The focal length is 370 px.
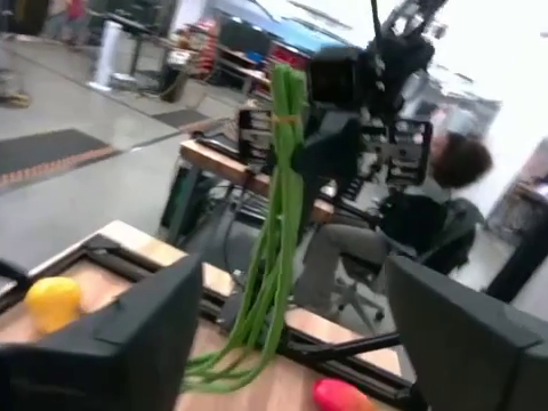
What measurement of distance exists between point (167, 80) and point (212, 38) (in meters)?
0.937

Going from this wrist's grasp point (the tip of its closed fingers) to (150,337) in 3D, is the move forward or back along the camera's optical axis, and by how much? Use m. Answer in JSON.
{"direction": "back", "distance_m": 0.043}

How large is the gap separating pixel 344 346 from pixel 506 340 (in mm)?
704

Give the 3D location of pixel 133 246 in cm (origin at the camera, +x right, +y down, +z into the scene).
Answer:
(-32.0, 9.2, 83.0)

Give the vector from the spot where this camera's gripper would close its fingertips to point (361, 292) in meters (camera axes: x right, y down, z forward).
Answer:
(0.604, 0.594, 2.494)

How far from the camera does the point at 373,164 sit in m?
0.347

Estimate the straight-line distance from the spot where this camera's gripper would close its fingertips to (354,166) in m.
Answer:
0.259

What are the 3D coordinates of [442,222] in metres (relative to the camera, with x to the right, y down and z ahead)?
(0.852, 0.084, 1.880)

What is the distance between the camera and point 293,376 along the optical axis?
69.2cm

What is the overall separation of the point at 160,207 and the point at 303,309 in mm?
2253

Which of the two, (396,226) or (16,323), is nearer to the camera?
(16,323)

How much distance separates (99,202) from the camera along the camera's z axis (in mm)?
2619

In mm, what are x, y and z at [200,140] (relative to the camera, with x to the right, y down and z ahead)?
(-371, -324, 1854)

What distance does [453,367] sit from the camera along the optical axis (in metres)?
0.076

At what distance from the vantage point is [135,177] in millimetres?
3207

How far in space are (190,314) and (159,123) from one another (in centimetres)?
510.3

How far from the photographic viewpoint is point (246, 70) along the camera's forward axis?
17.547 ft

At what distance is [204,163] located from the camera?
172.1 cm

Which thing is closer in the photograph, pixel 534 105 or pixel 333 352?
pixel 333 352

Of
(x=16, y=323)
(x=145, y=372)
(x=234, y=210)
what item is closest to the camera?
(x=145, y=372)

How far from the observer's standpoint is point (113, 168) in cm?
319.9

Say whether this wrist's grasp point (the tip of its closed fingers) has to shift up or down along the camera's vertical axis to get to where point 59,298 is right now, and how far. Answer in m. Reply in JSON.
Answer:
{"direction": "down", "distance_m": 0.123}

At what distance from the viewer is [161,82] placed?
5.575 metres

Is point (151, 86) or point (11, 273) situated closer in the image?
point (11, 273)

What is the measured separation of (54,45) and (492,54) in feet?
20.548

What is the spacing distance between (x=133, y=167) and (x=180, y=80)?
2.694 meters

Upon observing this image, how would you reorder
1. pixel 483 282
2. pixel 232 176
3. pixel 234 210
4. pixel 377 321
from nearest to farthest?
pixel 232 176 → pixel 377 321 → pixel 234 210 → pixel 483 282
